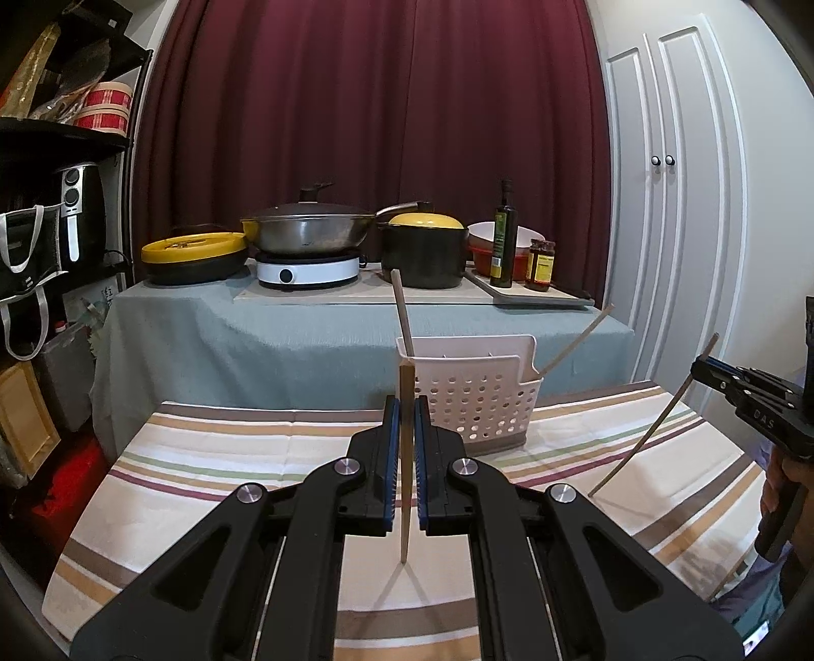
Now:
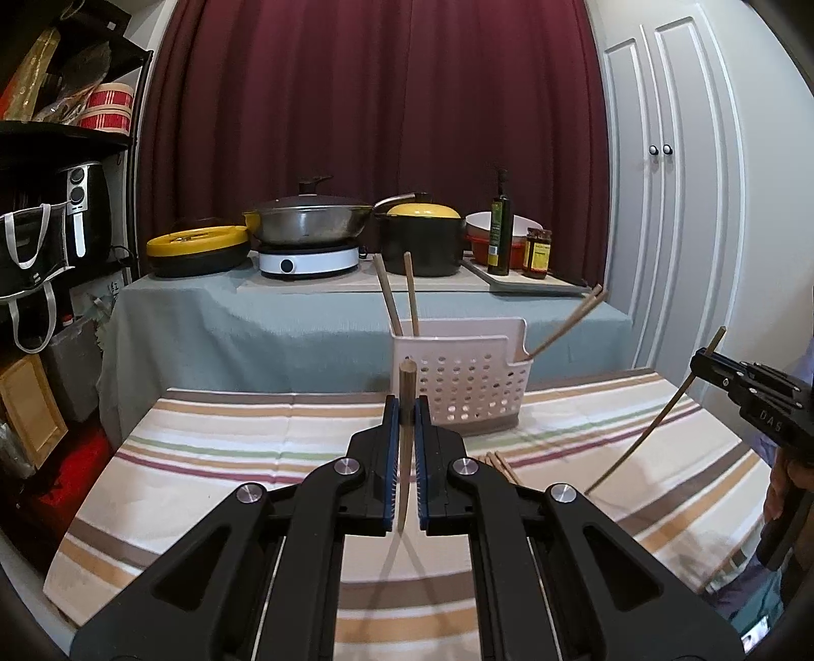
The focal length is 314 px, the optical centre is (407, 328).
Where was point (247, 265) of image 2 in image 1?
[244, 274]
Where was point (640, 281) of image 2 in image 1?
[641, 292]
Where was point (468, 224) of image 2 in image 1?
[471, 235]
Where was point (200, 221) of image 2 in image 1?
[197, 227]
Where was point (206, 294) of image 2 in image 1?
[203, 303]
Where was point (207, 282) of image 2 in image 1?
[204, 292]
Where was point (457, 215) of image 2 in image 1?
[460, 225]
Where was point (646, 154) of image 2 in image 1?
[648, 164]
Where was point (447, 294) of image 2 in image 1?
[450, 307]
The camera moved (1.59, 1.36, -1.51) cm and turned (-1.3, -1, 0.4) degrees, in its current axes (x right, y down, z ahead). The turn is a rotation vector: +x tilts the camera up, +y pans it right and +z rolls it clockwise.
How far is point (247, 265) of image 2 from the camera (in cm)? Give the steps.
Same point in image 1: (244, 274)
Lens distortion: too large to triangulate
Estimated depth ≈ 73.7 cm
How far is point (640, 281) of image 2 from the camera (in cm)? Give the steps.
Same point in image 1: (641, 292)
Lens distortion: too large to triangulate
Estimated depth ≈ 90.4 cm
